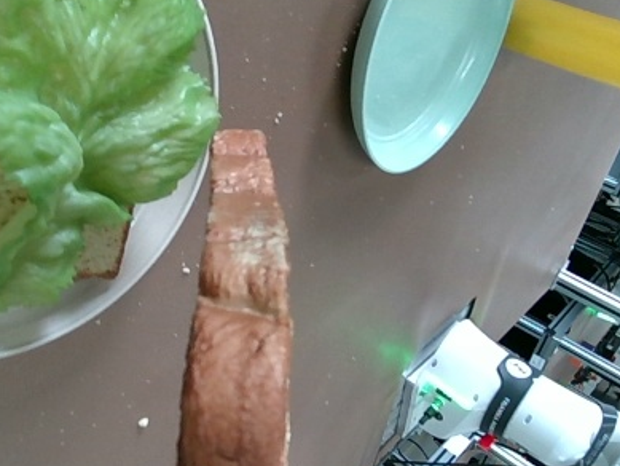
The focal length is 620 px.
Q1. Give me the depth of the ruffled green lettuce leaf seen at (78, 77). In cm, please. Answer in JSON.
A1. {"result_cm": 24.8}

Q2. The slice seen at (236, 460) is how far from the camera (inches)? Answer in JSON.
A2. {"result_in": 3.5}

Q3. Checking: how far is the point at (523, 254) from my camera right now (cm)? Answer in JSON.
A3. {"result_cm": 115.5}

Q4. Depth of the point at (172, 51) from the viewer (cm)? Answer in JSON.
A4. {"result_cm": 27.2}

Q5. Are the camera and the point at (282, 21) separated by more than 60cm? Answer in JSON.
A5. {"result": false}

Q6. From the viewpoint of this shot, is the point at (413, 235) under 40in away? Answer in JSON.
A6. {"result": true}

